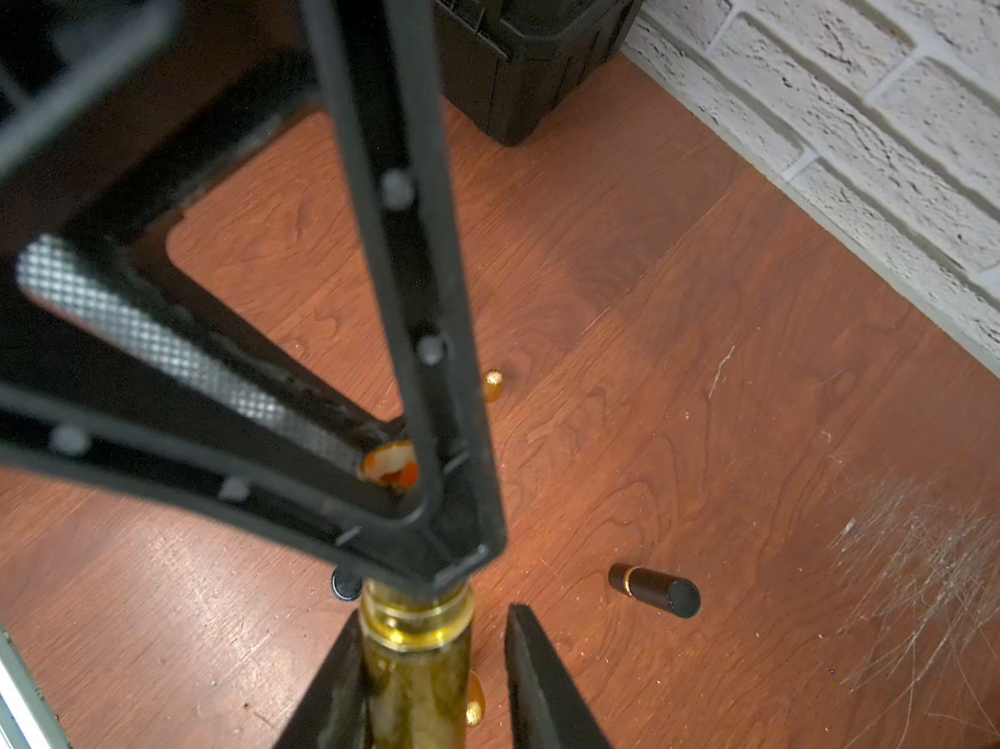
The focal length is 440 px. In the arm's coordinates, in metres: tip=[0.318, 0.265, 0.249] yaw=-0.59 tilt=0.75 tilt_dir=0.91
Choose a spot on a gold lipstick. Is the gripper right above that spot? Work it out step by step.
Gold lipstick: at (419, 685)
Where the gripper would land: (451, 637)
Error right in the image ≈ -0.007 m
Error up in the image ≈ -0.002 m
Image right, in the arm's axes = (cos(yaw), sin(yaw)) = (cos(-0.59), sin(-0.59)) = (0.831, -0.556)
Image up, in the arm's axes = (-sin(yaw), cos(yaw)) = (0.556, 0.831)
Move = error right · image right + error up · image up = -0.007 · (0.831, -0.556) + (-0.002) · (0.556, 0.831) = (-0.007, 0.002) m
Target = tip + move = (0.318, 0.265) + (-0.007, 0.002) = (0.311, 0.267) m
Distance to move = √((-0.007)² + 0.002²) = 0.007 m
Lined up (within 0.02 m)? 0.007 < 0.02, so yes
